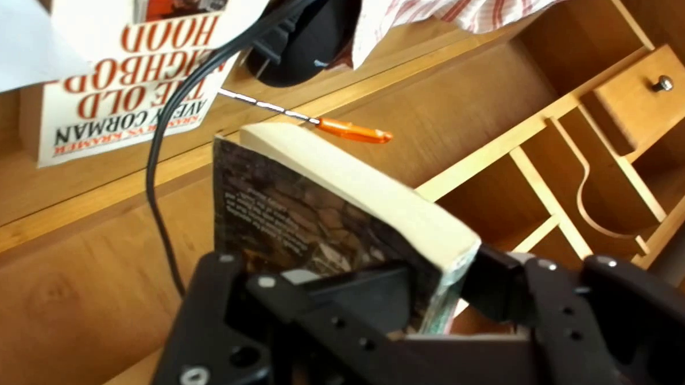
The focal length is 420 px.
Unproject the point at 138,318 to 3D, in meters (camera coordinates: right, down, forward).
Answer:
(-0.177, 0.109, 0.362)

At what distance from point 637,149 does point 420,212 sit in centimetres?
43.3

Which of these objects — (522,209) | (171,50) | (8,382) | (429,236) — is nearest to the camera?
(429,236)

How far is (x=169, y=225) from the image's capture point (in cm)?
39.5

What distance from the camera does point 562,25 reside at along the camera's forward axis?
2.098ft

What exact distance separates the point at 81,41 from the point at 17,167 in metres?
0.129

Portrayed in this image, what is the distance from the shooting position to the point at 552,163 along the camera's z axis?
454 mm

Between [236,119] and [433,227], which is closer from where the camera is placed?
[433,227]

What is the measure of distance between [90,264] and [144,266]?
0.042m

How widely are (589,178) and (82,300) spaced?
0.538 m

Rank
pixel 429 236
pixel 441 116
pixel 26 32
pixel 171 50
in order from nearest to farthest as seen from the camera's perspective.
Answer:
pixel 429 236 → pixel 26 32 → pixel 171 50 → pixel 441 116

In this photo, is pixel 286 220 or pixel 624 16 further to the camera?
pixel 624 16

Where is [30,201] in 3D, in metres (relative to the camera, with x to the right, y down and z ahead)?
(-0.226, 0.006, 0.302)

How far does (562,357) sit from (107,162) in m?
0.327

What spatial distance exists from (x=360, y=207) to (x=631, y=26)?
0.623 m

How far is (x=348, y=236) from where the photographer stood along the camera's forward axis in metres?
0.155

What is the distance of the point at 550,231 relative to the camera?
1.338 ft

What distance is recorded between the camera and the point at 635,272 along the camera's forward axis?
120 mm

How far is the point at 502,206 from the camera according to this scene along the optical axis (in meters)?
0.439

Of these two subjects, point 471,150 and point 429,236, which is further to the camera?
point 471,150

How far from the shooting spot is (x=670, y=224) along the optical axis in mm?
465

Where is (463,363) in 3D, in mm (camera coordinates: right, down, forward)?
(26, 36, 89)

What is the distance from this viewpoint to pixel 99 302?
1.161 ft
